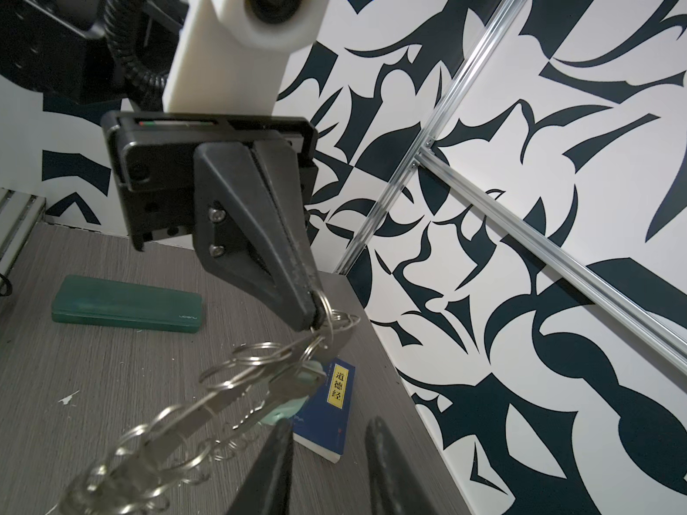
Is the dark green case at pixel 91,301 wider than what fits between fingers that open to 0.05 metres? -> Yes
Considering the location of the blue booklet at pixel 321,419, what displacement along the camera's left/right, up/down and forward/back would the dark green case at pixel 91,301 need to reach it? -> 0.340 metres right, 0.195 metres down, 0.059 metres forward
